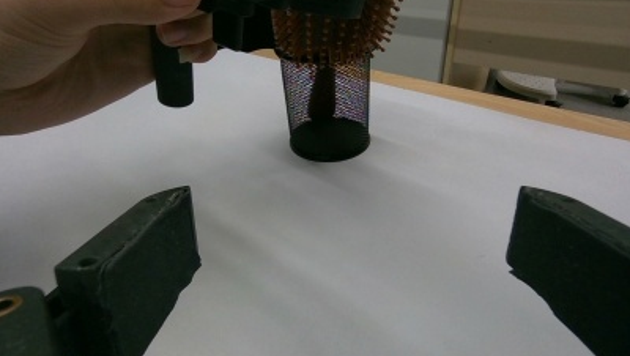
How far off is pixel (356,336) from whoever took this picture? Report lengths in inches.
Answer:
roughly 7.2 inches
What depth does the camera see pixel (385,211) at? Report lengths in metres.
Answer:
roughly 0.263 metres
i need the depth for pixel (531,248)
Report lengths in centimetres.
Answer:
roughly 8.5 centimetres
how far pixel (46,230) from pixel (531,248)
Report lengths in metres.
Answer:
roughly 0.325 metres
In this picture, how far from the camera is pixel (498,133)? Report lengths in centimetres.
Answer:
roughly 34.9 centimetres
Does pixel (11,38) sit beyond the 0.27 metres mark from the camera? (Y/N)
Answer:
N
